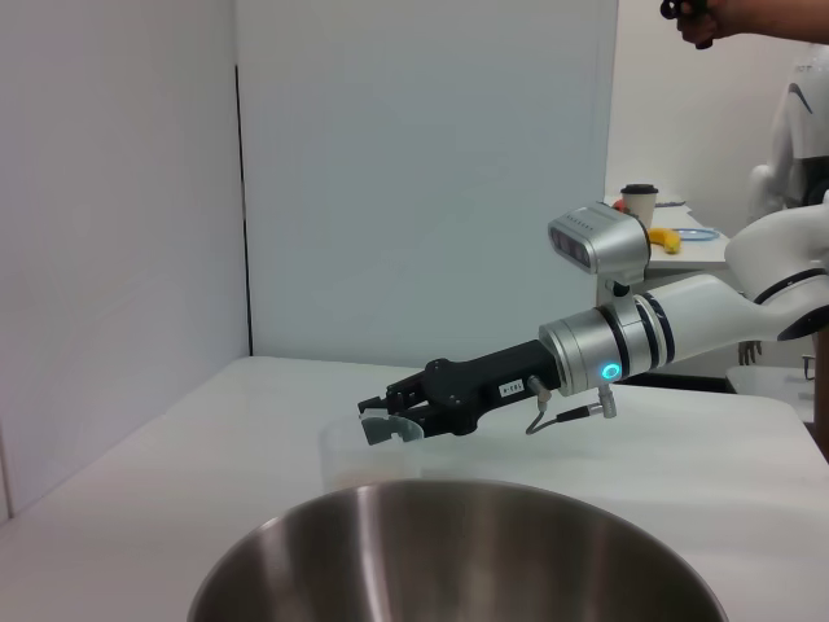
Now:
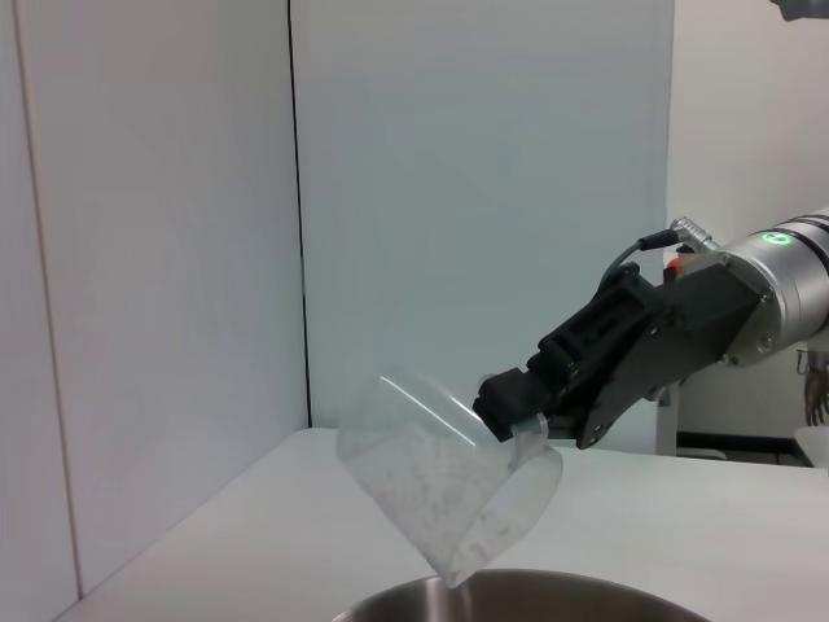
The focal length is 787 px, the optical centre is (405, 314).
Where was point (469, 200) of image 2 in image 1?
[414, 126]
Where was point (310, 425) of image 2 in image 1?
[250, 352]
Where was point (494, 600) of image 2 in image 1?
[423, 508]
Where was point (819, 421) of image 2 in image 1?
[751, 361]
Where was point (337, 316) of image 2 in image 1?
[279, 244]
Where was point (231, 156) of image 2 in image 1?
[165, 70]
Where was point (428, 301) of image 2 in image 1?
[371, 229]
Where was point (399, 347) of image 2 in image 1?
[342, 277]
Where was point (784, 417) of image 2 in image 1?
[717, 357]
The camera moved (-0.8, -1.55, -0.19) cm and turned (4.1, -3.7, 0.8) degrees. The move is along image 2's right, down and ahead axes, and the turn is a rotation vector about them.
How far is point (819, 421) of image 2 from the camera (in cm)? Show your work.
Match in image 1: (751, 361)
Lens distortion: small
Without the rotation = (751, 361) rotated by (-4.1, 3.7, -0.8) degrees = (817, 415)
Disparity in y = 415 - 421 = -6 px, too small to triangulate
Depth by eye: about 238.9 cm
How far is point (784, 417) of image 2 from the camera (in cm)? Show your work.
Match in image 1: (717, 357)
Lens distortion: small
Without the rotation = (717, 357) rotated by (-4.1, 3.7, -0.8) degrees = (781, 411)
Disparity in y = 411 - 417 = -6 px, too small to triangulate
Depth by eye: about 250.8 cm
